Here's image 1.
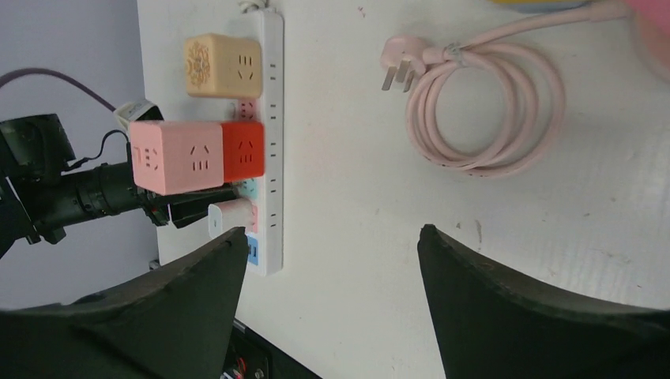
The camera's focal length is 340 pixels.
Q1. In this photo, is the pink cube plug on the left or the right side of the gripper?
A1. left

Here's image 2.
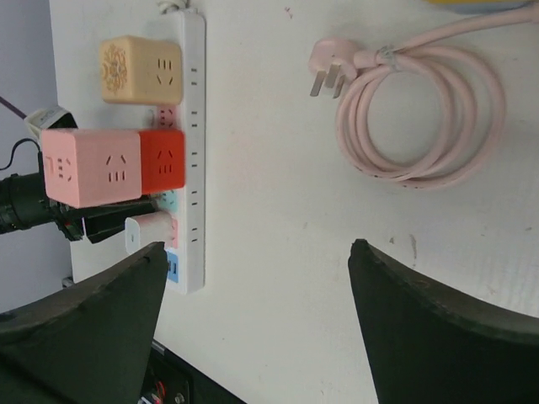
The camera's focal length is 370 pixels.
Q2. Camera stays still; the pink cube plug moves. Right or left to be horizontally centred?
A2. right

